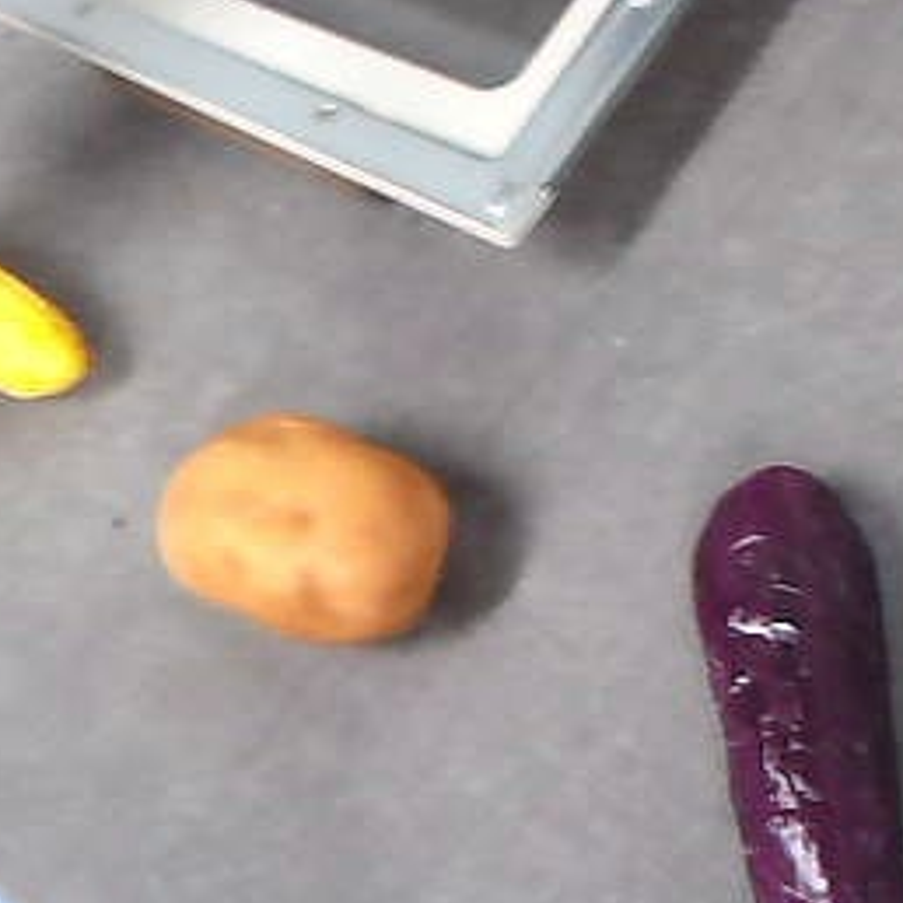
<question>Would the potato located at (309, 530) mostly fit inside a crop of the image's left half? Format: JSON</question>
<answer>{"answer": "yes"}</answer>
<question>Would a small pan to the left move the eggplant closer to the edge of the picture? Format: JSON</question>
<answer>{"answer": "yes"}</answer>
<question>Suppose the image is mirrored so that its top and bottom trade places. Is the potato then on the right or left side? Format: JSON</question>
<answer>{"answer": "left"}</answer>
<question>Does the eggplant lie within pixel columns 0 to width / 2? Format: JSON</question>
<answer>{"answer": "no"}</answer>
